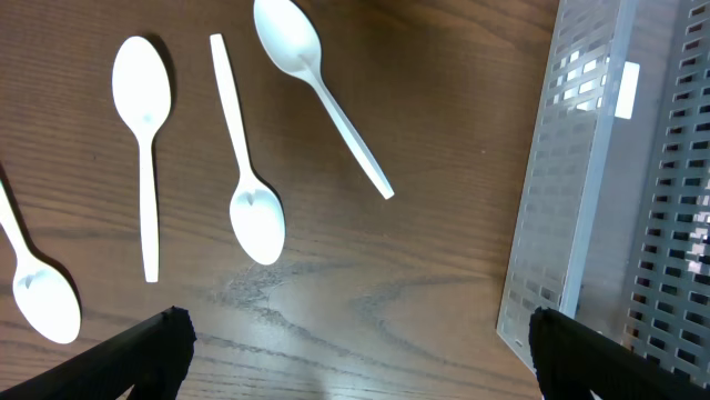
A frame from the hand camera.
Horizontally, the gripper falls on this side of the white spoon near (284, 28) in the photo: right
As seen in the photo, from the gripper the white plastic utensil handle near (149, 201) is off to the left.
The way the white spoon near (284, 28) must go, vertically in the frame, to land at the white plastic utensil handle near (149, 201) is down.
